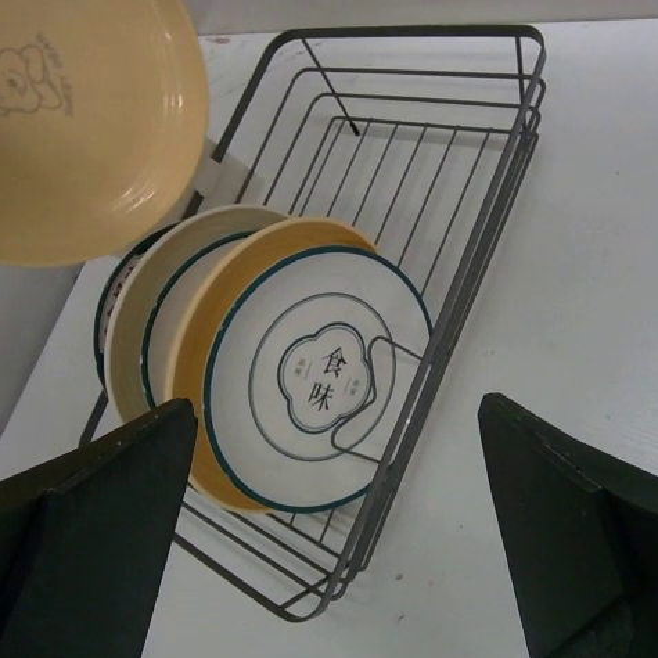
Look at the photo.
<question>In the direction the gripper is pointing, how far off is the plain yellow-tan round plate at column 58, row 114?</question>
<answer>0.233 m</answer>
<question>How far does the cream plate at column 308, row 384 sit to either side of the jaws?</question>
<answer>left: 0.026 m</answer>
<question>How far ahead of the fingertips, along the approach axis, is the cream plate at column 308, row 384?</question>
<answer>0.129 m</answer>
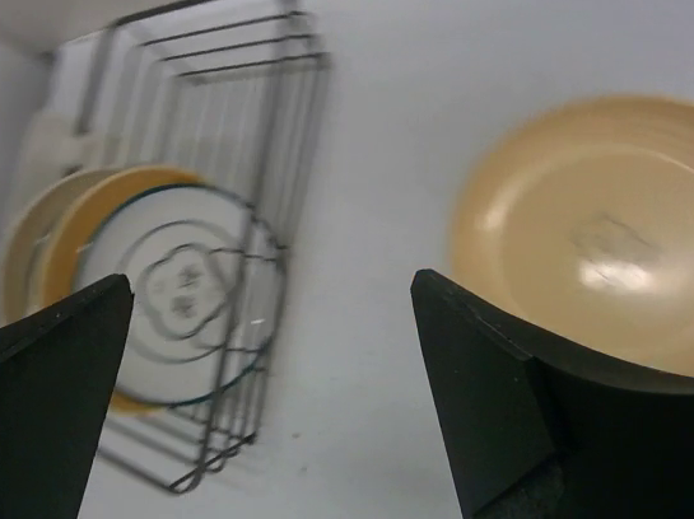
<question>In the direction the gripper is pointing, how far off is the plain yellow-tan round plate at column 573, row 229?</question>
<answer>0.131 m</answer>
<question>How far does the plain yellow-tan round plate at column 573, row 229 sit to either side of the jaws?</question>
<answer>right: 0.201 m</answer>
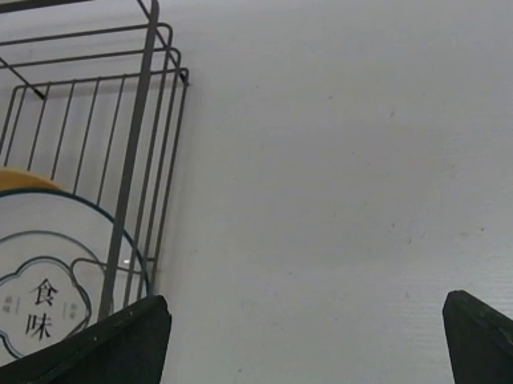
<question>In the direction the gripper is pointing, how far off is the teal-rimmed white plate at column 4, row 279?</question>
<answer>0.133 m</answer>
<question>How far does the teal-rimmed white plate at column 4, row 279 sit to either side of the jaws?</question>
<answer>left: 0.220 m</answer>
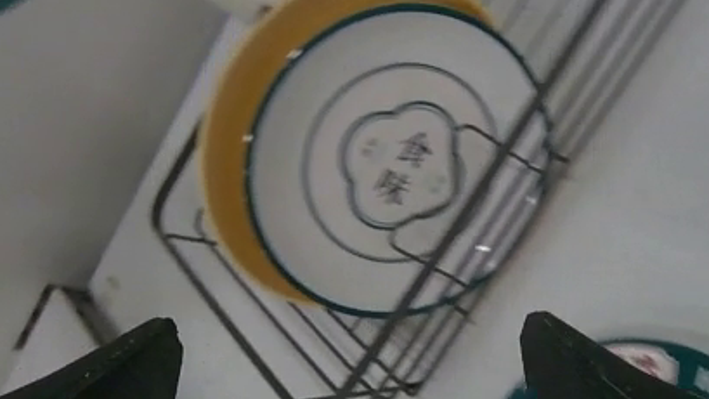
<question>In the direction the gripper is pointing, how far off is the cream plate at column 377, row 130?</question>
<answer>0.211 m</answer>
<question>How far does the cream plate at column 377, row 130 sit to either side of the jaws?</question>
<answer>right: 0.008 m</answer>
